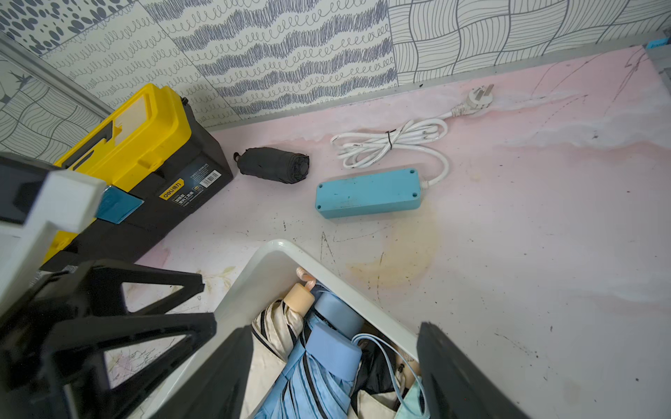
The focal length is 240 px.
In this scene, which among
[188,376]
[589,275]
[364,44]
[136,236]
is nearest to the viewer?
[188,376]

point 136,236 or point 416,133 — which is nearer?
point 416,133

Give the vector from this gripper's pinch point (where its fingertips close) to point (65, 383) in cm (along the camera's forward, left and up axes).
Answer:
(1.8, 12.9, -3.0)

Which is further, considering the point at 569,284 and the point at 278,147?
the point at 278,147

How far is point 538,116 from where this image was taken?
338mm

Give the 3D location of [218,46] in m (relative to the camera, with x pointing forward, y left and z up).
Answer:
(0.461, 0.223, 0.291)

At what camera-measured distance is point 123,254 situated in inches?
19.30

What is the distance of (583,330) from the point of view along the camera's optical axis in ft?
0.770

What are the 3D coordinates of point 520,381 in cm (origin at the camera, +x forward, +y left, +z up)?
(23.6, -18.9, -16.6)

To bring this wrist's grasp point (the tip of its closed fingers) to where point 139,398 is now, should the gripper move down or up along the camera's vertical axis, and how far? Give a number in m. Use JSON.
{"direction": "down", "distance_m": 0.055}

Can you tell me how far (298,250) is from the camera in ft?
0.722

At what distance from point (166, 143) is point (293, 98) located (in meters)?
0.279

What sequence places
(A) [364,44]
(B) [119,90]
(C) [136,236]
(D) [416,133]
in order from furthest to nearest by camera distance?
(B) [119,90], (C) [136,236], (A) [364,44], (D) [416,133]

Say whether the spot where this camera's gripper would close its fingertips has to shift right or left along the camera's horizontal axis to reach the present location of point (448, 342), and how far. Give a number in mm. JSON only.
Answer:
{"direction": "right", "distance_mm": 39}

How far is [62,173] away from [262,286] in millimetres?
171

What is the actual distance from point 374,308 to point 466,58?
447 mm

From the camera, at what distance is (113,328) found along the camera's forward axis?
0.128 meters

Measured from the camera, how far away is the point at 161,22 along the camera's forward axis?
0.439 metres

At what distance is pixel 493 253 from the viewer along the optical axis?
28.9 centimetres

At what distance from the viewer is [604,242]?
256 mm

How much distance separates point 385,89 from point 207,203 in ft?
1.465

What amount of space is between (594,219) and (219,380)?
15.29 inches

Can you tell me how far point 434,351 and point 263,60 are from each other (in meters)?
0.537

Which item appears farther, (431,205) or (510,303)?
(431,205)

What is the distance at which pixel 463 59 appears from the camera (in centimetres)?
41.9

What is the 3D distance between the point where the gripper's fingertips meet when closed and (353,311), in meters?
0.161

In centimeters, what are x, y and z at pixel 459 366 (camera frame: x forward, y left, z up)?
(7.0, -3.8, -4.5)
